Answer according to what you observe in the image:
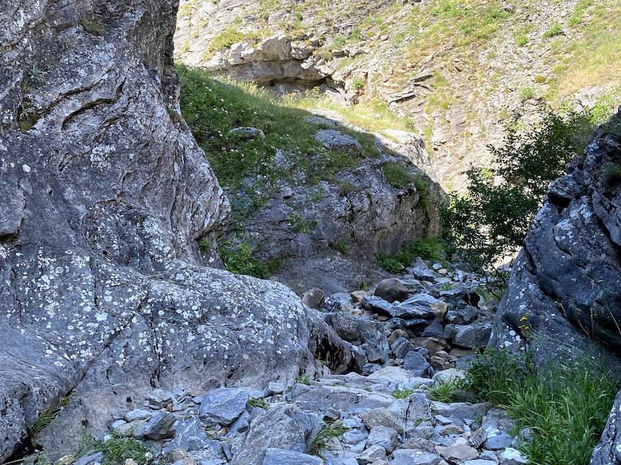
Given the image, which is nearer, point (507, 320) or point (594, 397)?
point (594, 397)

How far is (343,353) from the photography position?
817cm

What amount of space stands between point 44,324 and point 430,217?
43.2ft

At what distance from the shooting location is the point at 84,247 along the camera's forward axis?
22.1ft

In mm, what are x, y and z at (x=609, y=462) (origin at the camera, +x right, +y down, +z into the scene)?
(1868, 1435, 4057)

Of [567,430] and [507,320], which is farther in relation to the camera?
[507,320]

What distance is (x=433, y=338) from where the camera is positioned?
977 centimetres

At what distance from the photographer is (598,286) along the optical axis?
21.4 ft

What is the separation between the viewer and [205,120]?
53.0ft

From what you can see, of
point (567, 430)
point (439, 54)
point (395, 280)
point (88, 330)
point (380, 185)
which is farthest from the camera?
point (439, 54)

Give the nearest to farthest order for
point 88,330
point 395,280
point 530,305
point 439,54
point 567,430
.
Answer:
point 567,430 → point 88,330 → point 530,305 → point 395,280 → point 439,54

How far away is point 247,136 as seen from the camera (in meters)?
16.1

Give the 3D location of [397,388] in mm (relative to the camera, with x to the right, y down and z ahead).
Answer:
(883, 1563, 6614)

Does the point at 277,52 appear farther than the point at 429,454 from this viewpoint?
Yes

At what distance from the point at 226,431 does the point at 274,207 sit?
9643 millimetres

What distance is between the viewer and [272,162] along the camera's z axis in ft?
51.1

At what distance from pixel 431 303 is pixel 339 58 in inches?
745

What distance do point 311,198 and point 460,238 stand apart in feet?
14.4

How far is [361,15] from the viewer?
29044 millimetres

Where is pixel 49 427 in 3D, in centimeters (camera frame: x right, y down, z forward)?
(-194, 145, 504)

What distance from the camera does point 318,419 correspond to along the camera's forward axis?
5.22 meters

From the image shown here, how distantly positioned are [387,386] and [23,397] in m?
3.45

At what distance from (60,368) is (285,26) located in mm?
24595
